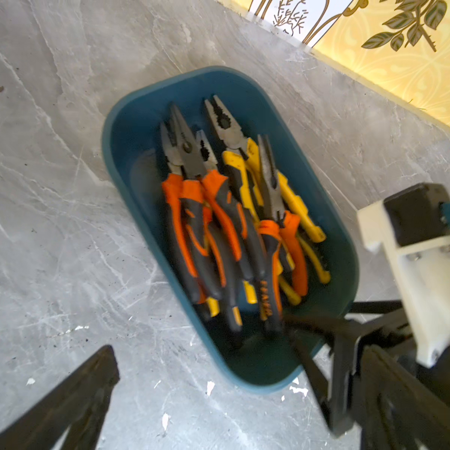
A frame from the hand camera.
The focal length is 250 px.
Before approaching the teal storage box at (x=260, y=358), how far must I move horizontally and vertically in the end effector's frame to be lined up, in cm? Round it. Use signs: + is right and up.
2, -10
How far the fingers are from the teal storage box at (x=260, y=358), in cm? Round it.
13
